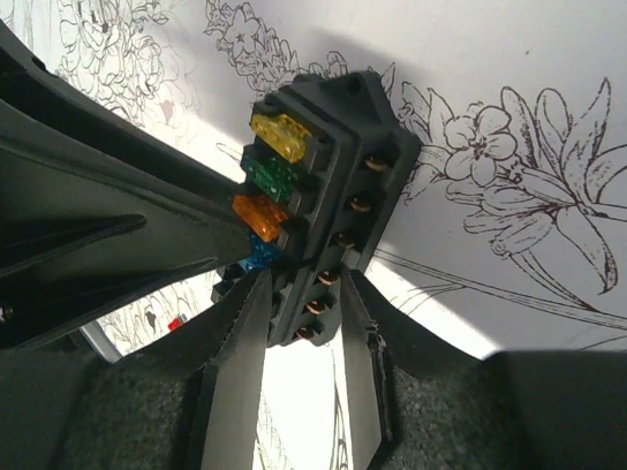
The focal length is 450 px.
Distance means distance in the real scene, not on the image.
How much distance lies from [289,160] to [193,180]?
0.044m

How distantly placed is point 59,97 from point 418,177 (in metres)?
0.116

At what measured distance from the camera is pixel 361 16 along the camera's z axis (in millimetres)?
140

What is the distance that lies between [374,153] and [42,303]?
10.8 cm

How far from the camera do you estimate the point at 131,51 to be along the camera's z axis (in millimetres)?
245

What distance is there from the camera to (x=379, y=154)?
5.31 inches

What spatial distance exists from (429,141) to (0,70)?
5.15 inches

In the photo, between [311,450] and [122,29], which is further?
[122,29]

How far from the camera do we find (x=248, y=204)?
0.149m

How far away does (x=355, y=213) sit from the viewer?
145 mm

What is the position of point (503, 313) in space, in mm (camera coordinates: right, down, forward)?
(56, 23, 133)

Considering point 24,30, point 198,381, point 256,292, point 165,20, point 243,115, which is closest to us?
point 198,381

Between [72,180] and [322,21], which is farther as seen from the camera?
[322,21]

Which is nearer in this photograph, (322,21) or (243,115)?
(322,21)

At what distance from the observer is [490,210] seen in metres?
0.128

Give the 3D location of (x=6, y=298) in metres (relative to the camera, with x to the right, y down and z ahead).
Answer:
(-0.089, 0.019, 0.130)

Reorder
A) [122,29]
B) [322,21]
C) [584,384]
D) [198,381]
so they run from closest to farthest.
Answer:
[584,384] → [198,381] → [322,21] → [122,29]

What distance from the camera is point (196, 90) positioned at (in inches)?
8.34

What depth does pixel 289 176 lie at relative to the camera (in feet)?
0.454

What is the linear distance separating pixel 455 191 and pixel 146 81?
0.608 feet

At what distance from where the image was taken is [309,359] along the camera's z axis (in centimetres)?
20.3

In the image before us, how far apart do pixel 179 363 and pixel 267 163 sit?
0.084 meters

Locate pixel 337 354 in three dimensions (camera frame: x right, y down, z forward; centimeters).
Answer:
(1.0, 4.9, 18.9)
